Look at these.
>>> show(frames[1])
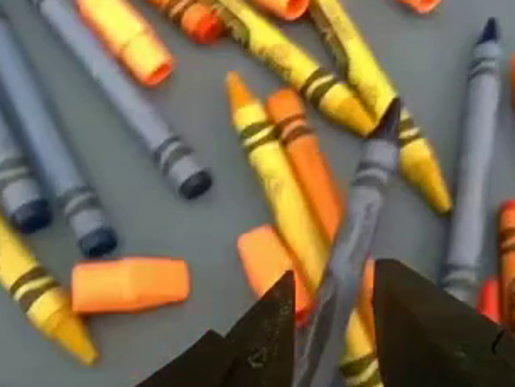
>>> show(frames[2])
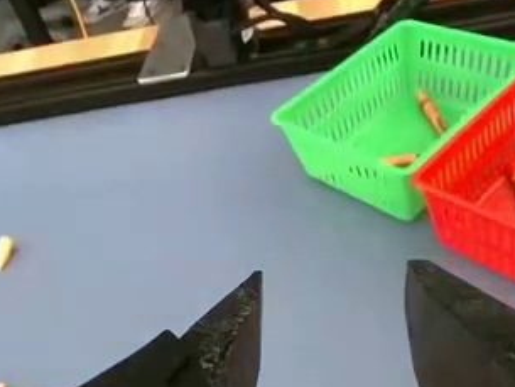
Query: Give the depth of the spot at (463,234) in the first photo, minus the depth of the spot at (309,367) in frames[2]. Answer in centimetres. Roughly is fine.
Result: -16 cm.
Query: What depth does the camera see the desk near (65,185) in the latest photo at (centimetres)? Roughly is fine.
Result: 45 cm.
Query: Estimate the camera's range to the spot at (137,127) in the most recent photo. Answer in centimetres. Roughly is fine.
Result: 50 cm.
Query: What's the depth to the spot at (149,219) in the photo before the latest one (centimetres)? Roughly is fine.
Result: 13 cm.
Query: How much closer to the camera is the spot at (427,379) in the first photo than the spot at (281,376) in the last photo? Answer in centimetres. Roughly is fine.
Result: 21 cm.
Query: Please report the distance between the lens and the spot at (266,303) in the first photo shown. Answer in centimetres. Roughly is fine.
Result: 8 cm.
